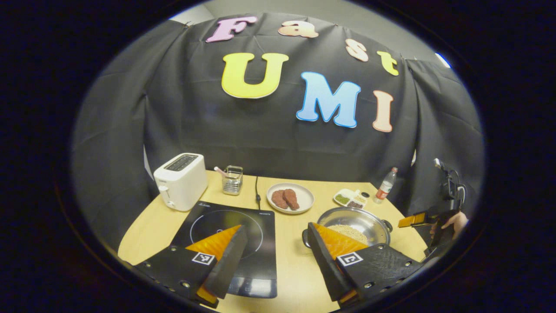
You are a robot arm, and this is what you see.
how much behind the white toaster at pixel (180, 181) is point (345, 112)
Answer in cm. Round it.
33

how much behind the pot at pixel (363, 220) is point (248, 118)
Answer in cm. Round it.
26

I'd like the distance from the camera to the cooktop at pixel (230, 223). Answer in cm. Round it.
36

distance from point (358, 192) to the pot at pixel (363, 220)? Answer in cm. Round it.
30

